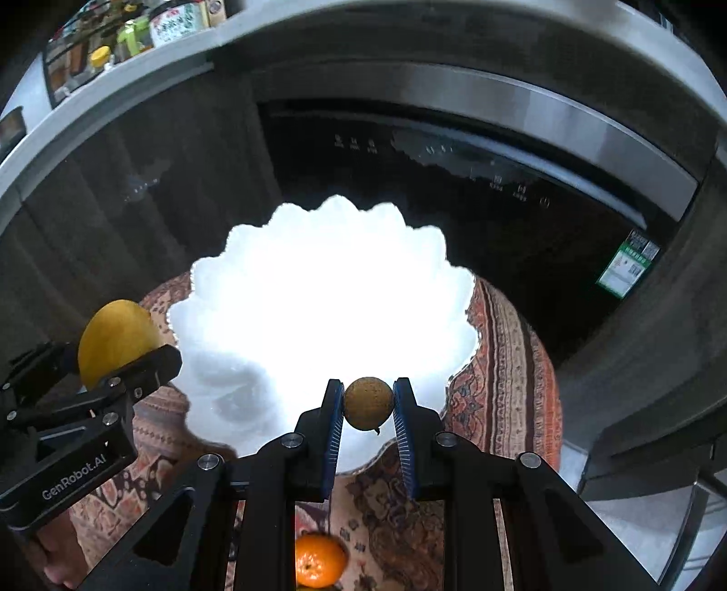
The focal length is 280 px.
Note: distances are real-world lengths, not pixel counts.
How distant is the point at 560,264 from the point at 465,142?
17.5 centimetres

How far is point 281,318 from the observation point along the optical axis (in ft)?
0.949

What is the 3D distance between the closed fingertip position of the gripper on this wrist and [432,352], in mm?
115

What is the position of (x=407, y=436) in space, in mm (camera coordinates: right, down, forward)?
(13, 38, 81)

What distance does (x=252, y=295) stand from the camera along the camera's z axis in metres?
0.292

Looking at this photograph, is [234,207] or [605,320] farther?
[234,207]

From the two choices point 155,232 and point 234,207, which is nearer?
point 155,232

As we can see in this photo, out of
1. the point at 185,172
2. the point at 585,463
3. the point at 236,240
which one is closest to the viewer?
the point at 236,240

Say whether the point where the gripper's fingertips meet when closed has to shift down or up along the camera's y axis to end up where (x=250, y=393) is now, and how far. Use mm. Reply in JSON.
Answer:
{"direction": "down", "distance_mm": 40}

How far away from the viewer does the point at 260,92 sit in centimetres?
31.9

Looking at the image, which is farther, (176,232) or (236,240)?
(176,232)

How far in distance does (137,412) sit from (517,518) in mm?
373

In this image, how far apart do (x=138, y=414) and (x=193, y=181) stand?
0.376 metres

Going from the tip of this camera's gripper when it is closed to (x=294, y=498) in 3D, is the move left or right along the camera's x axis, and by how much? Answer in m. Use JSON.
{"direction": "left", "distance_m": 0.021}

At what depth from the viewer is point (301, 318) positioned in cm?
28.9

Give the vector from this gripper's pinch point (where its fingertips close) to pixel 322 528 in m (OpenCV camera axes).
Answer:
(-0.038, 0.143, 0.052)

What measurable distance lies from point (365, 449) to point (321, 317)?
0.152 metres

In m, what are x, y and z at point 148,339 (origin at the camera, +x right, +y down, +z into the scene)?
(-0.113, 0.014, 0.112)

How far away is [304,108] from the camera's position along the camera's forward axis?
1.040 ft

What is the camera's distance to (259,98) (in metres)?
0.332

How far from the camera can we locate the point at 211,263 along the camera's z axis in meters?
0.274

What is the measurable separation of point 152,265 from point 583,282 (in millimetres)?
644

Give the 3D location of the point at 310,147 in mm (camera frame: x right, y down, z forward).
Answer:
(-86, -252, 369)

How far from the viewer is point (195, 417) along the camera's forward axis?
7.14 inches

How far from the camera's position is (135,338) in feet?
0.344

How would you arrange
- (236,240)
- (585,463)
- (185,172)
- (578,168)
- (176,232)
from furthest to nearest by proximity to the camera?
(585,463)
(176,232)
(185,172)
(236,240)
(578,168)

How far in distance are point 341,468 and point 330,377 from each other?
108 millimetres
